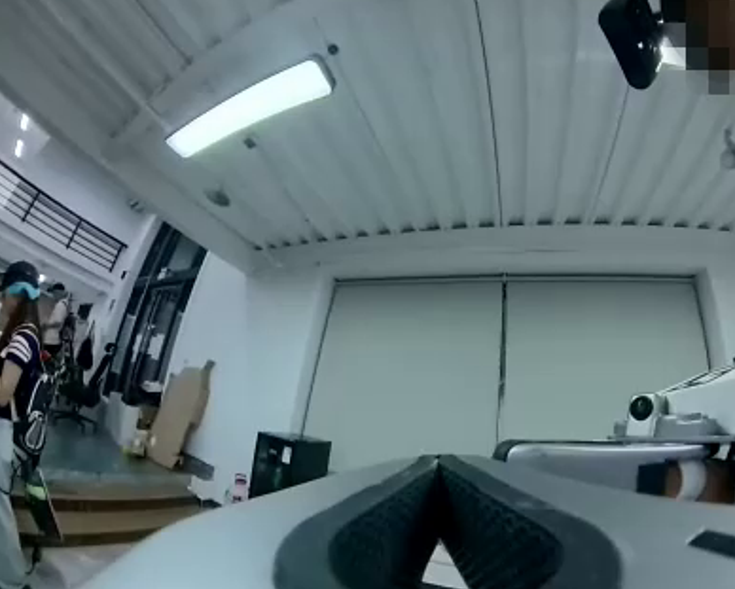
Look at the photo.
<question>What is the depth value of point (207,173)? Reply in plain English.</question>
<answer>From the viewpoint of this photo, point (207,173) is 2.51 meters away.</answer>
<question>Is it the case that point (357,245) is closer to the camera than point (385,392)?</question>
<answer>no</answer>
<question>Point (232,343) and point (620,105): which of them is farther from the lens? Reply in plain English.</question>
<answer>Between point (232,343) and point (620,105), the object deeper in the scene is point (232,343).</answer>
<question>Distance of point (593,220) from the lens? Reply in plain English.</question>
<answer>From the viewpoint of this photo, point (593,220) is 1.92 meters away.</answer>
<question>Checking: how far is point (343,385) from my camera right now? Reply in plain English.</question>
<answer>The z-distance from the camera to point (343,385) is 2.76 meters.</answer>
